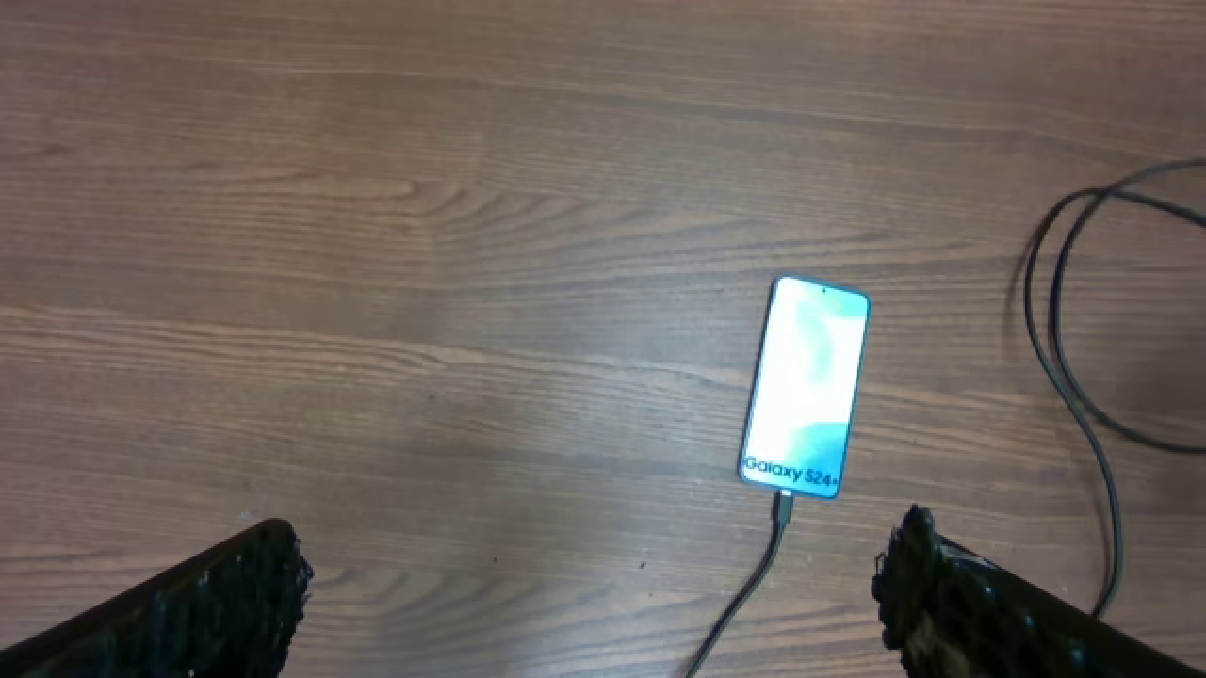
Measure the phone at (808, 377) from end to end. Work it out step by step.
True span ≈ 15.6 cm
Edges: (787, 491), (825, 286)
Apparent span = √((825 - 787)² + (491 - 286)²) = 208 px
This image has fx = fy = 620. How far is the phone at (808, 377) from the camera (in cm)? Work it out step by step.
Depth = focal length · true span / apparent span = 620 · 15.6 / 208 = 46.5 cm
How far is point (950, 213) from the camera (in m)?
0.490
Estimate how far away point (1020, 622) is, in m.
0.068
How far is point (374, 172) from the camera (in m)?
0.465
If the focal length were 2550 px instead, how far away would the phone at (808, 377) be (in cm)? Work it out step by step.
Depth = focal length · true span / apparent span = 2550 · 15.6 / 208 = 191.2 cm
